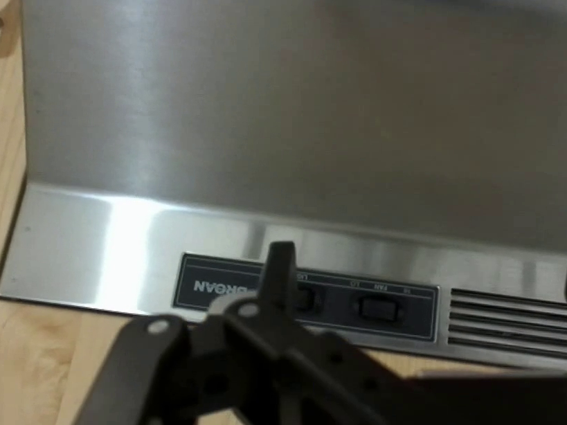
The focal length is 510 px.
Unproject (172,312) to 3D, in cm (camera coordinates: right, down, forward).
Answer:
(-6.0, 5.5, 28.6)

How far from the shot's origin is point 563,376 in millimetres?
92

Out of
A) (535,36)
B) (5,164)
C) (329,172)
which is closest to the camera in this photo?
(535,36)

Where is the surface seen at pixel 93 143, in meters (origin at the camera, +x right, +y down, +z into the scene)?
(-0.094, -0.035, 0.267)

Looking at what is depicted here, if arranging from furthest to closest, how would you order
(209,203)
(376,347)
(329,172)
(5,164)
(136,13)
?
(5,164) > (209,203) > (376,347) > (329,172) > (136,13)

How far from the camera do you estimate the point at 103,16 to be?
200 millimetres

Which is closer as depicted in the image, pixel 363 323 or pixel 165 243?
pixel 363 323

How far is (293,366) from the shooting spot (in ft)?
0.30

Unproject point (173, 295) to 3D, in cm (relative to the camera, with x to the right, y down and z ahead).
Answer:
(-6.0, 4.6, 28.8)

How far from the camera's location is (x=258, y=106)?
22.3 cm

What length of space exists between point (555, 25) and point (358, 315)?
17.2 cm

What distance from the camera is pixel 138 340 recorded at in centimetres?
10.6

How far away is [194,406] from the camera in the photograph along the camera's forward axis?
0.12m

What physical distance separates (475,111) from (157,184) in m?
0.17

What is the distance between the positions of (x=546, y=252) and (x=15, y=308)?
29.6 centimetres

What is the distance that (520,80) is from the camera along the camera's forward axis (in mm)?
186

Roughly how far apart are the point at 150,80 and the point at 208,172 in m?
0.06

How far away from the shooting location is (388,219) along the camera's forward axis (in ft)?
0.90

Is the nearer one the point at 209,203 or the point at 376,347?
the point at 376,347

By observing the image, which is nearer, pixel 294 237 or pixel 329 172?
pixel 329 172

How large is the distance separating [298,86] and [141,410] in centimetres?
15.2

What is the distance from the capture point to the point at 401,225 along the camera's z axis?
0.28 m

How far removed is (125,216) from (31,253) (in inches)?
2.14
